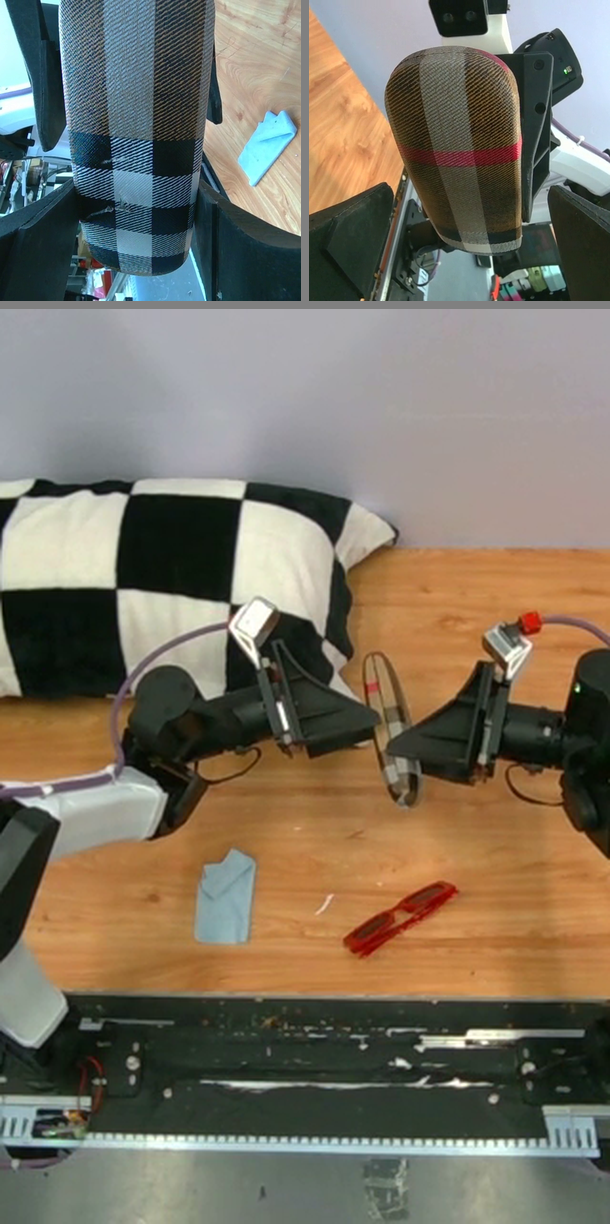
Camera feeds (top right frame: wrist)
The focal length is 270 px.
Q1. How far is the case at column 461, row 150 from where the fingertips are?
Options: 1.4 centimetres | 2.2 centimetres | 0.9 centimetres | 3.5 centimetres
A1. 3.5 centimetres

